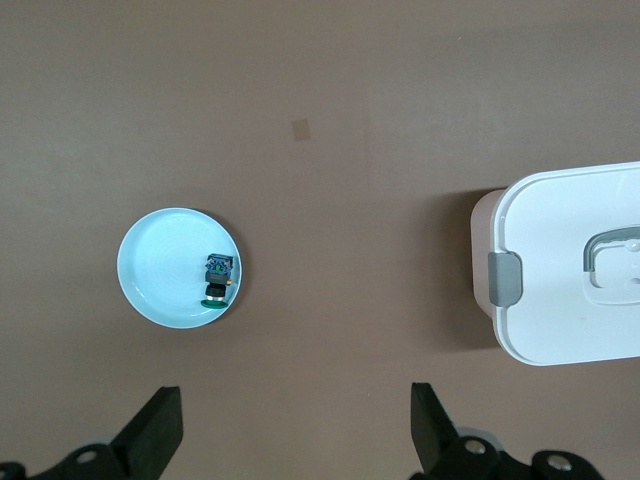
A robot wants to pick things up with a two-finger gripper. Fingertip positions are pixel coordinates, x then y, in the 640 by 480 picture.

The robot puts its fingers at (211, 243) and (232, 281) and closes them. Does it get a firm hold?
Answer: No

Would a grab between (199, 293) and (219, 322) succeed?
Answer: Yes

